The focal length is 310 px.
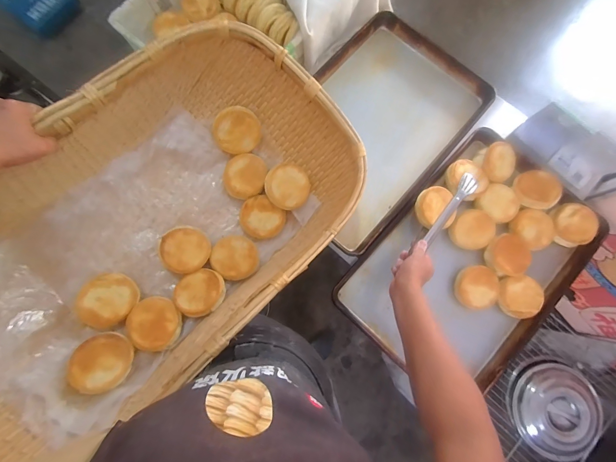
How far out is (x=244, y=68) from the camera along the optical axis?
655 mm

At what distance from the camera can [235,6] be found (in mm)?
832

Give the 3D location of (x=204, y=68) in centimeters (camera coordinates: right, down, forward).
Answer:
(-21.7, -34.2, 64.9)

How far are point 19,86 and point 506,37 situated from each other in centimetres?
226.9

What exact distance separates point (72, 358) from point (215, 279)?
273mm

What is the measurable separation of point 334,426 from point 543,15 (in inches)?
94.83

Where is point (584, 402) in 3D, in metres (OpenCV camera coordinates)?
(0.978, 0.606, 1.092)

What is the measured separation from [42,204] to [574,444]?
1734 mm

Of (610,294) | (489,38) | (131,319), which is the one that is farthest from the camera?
(489,38)

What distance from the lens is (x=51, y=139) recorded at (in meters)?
0.51

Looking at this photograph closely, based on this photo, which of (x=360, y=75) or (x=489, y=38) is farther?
(x=489, y=38)

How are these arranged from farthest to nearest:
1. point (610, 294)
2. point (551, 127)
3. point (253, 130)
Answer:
point (610, 294), point (551, 127), point (253, 130)

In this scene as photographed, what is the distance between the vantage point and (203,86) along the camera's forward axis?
0.68 meters

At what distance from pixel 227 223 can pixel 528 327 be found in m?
0.74

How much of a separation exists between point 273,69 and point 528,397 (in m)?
1.34

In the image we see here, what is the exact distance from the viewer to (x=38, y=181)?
56.9 centimetres

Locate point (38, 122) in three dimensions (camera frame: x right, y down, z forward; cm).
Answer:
(-41.4, -16.6, 47.4)

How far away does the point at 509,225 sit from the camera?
0.76 meters

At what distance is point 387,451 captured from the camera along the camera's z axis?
134.1 centimetres

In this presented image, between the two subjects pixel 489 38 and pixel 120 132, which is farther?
pixel 489 38

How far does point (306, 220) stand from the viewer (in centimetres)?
71.1

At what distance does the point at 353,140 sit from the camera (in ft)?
2.00

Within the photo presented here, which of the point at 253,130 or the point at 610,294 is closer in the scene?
the point at 253,130
